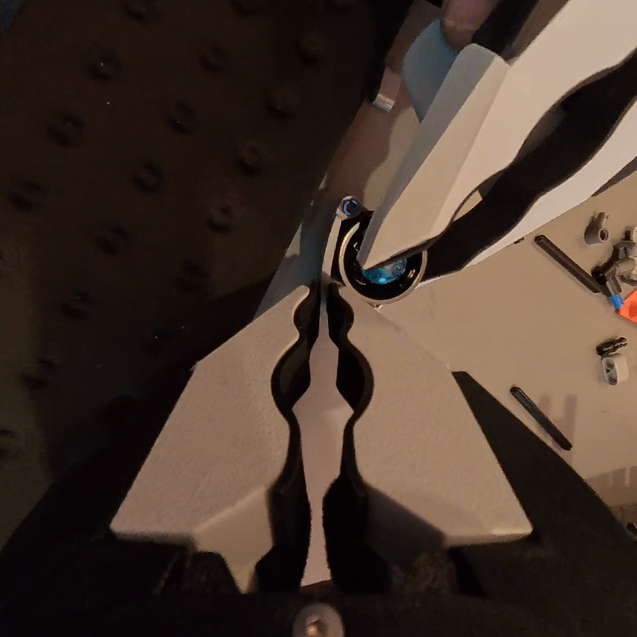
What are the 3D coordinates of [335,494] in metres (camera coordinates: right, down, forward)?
(0.007, 0.071, 0.174)

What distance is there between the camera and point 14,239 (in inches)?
4.81

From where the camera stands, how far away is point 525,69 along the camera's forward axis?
0.10 m

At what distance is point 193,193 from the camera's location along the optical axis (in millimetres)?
137

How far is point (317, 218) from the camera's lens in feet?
0.57

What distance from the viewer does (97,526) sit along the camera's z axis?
6.4 cm

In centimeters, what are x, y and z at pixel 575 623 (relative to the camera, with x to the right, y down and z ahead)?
(3.2, 3.8, 5.3)

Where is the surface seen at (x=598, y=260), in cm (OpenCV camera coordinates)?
(14.3, -2.9, 22.3)

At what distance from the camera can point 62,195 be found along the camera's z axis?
126 millimetres

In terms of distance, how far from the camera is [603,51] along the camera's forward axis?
4.03 inches

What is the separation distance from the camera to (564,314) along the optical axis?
216 mm

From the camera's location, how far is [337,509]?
0.17m
